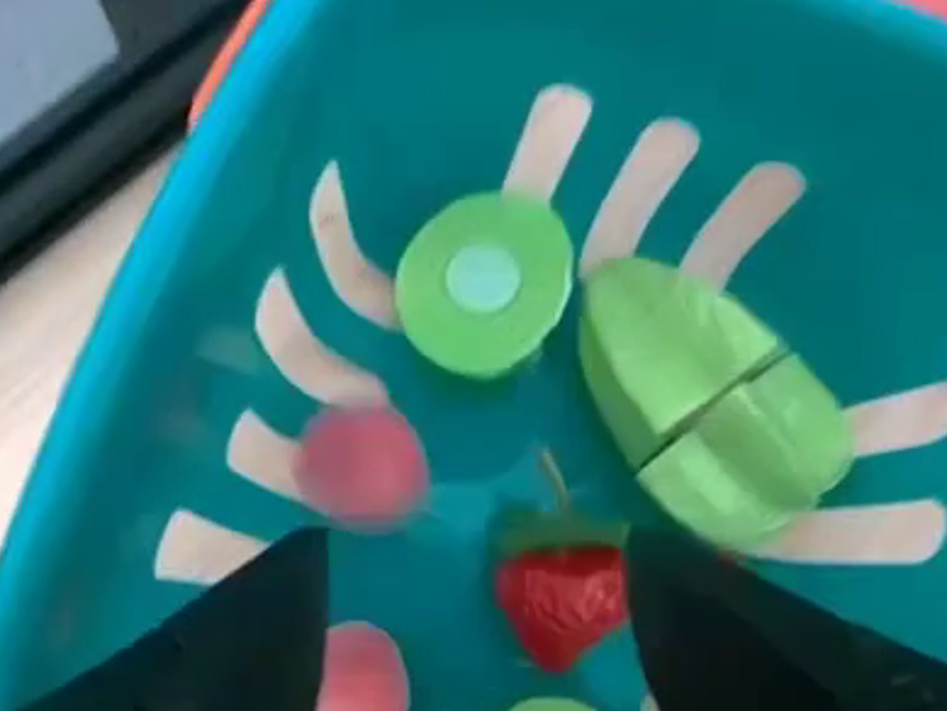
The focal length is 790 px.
Input: TCP to the basket at pixel (361,157), side/vertical/depth components in centimeters? Tell me briefly.
Output: It needs 2.1 centimetres left, 5.3 centimetres up and 7.8 centimetres forward.
